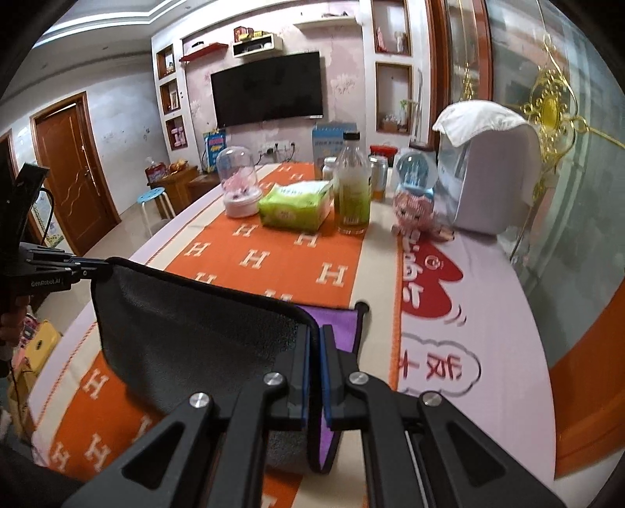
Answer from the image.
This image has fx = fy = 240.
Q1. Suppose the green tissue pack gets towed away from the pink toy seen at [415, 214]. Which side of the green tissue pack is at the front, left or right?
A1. left

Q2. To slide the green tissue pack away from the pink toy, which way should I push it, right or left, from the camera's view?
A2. left

